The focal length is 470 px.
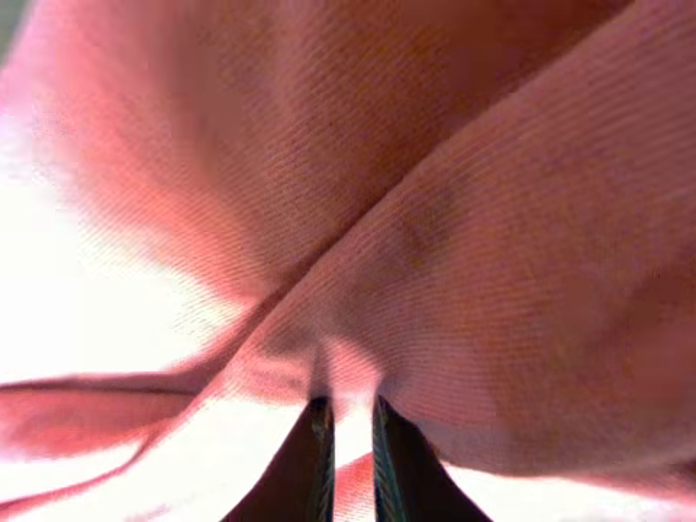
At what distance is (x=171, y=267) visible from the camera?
0.087m

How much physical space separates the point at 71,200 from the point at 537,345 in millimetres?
84

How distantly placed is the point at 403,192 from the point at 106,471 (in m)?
0.097

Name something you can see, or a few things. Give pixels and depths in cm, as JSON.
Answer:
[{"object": "red fabric", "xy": [502, 218], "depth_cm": 6.9}]

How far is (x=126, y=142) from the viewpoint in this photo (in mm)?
79

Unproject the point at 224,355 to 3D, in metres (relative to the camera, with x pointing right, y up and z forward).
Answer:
(-0.025, -0.019, 0.094)

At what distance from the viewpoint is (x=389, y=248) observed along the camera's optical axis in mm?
76

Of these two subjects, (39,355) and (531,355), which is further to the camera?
(39,355)

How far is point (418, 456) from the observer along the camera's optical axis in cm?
6.7

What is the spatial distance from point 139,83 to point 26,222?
0.037m

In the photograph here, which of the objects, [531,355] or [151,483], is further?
[151,483]

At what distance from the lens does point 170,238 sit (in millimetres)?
85

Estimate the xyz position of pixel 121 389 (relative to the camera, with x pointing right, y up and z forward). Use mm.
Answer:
(-50, -28, 104)

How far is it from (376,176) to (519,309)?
3.1 cm

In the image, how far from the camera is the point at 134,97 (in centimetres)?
7.6

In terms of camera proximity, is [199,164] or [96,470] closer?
[199,164]

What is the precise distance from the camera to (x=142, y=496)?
0.111m

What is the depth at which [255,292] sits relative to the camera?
0.285 feet
